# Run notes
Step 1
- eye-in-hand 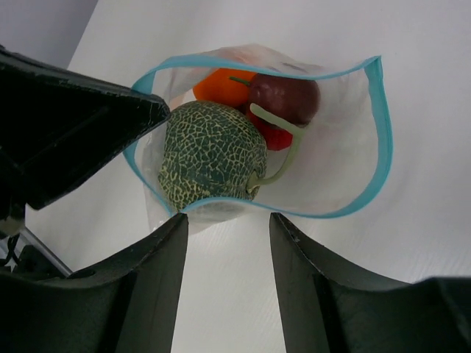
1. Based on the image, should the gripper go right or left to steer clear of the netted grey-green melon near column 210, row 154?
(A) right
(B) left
A
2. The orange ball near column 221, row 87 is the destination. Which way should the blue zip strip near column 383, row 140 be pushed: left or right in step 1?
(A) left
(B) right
A
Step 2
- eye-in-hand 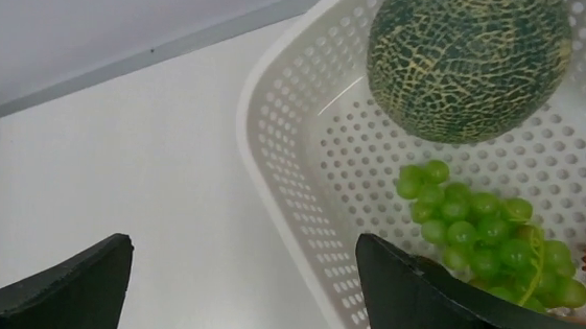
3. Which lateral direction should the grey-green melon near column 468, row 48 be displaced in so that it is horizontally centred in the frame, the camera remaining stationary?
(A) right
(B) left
B
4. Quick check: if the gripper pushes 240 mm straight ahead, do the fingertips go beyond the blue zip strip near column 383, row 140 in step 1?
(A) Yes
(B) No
A
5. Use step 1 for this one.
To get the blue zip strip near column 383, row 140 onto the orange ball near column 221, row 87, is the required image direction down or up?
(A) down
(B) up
B
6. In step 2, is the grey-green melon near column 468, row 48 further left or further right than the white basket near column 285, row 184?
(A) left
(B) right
B
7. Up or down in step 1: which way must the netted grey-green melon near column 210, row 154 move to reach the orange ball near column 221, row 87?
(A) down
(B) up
B
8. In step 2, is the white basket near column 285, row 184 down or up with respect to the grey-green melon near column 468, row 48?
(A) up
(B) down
B
